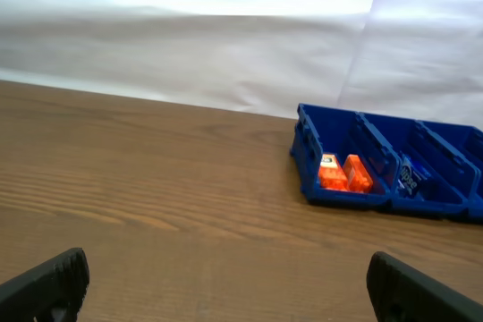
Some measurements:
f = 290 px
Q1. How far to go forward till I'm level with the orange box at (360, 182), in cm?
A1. 25.8 cm

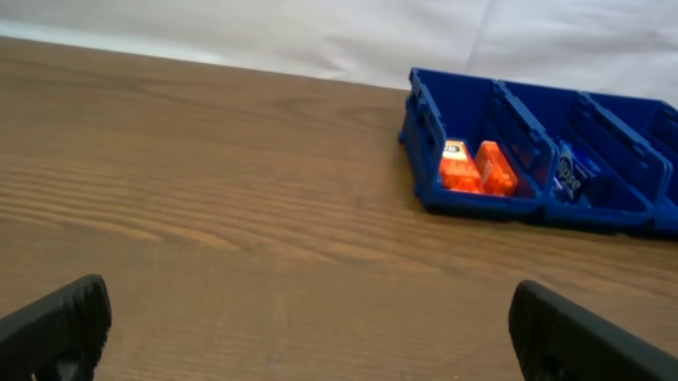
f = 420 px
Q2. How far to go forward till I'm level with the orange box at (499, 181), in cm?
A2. 25.8 cm

